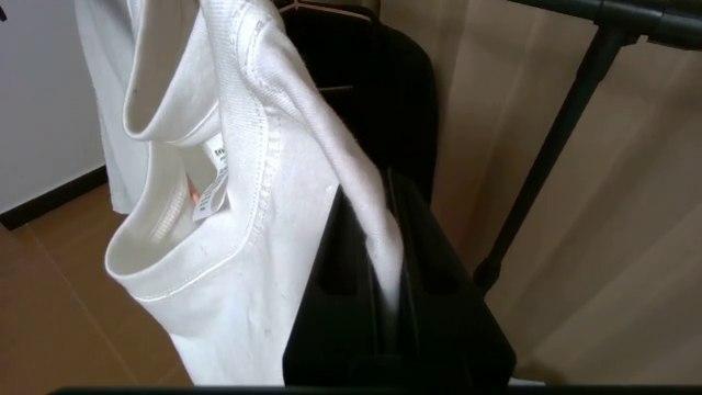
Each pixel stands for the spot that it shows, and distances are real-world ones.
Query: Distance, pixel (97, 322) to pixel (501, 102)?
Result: ~1.51 metres
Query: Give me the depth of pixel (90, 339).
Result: ~1.25 metres
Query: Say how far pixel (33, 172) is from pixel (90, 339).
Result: ~0.76 metres
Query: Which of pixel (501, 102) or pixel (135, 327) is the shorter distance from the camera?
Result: Pixel (501, 102)
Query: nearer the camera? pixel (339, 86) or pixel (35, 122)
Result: Pixel (339, 86)
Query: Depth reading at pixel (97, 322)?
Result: ~1.30 metres
